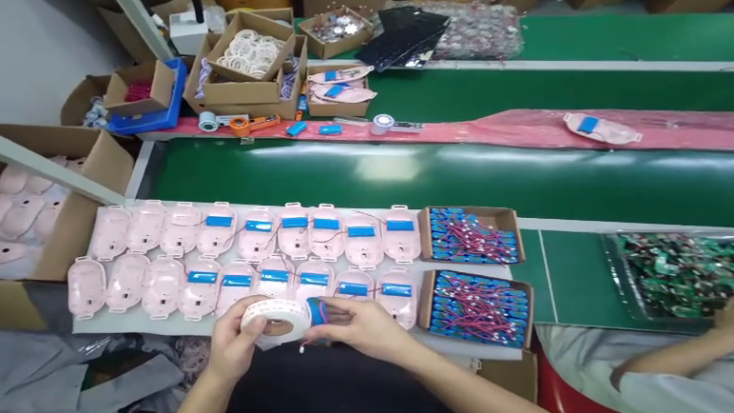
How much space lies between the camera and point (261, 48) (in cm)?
82.8

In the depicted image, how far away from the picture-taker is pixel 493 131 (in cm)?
104.1

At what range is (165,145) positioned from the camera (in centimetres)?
93.7

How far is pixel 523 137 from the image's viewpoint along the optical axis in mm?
1046

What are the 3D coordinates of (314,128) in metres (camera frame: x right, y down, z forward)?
(-0.169, -0.321, 0.939)

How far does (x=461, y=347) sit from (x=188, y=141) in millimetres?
1138

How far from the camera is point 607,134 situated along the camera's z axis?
3.595 feet

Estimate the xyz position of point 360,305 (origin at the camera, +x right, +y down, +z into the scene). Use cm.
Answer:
(-1.0, 16.9, 38.5)

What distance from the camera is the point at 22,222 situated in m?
0.718

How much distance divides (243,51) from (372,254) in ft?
2.667

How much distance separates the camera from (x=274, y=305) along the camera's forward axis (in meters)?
0.340

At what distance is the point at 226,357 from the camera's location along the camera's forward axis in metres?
0.293

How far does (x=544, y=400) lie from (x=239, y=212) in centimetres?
129.6

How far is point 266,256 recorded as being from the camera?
0.723 m

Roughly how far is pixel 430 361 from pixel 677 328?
2.824ft

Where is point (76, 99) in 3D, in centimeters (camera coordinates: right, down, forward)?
(-127.6, -64.0, 109.8)

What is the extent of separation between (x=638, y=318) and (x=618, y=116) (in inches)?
30.88

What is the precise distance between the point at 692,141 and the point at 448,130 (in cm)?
68.4
